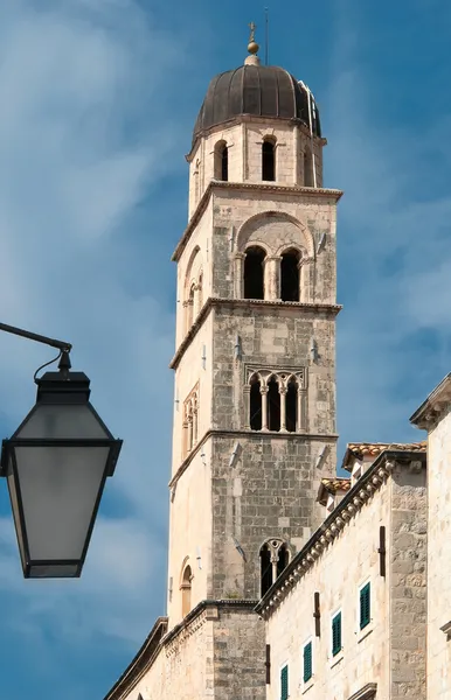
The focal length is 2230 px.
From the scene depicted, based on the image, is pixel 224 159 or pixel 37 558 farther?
pixel 224 159

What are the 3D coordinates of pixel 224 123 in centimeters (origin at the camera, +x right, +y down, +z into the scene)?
(-2, -741, 7269)

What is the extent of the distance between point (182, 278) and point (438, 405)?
3660 cm

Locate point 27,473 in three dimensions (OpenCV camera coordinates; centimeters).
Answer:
(-70, 43, 787)

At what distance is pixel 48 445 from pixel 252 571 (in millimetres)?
57484

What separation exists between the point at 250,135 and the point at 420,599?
32708mm

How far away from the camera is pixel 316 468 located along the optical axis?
6643 cm

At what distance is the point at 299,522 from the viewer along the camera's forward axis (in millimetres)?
65774

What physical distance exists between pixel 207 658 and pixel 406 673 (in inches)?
953

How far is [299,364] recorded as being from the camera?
68327 millimetres

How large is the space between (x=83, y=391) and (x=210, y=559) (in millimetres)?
57289

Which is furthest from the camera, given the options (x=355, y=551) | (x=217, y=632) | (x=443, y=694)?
(x=217, y=632)

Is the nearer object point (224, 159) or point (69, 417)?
point (69, 417)

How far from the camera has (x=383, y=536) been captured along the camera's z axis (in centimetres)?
4238

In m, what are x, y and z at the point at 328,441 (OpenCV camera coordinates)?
(3.11, 2.76, 67.01)

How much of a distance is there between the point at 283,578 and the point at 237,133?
75.1 feet

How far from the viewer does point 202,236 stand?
7187 cm

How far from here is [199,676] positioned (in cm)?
6511

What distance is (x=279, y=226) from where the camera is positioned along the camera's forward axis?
231ft

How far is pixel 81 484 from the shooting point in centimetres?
790

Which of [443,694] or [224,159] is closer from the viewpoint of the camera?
[443,694]

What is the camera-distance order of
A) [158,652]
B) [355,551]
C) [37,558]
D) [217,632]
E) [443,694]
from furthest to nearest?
[158,652], [217,632], [355,551], [443,694], [37,558]

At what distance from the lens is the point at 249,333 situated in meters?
68.6
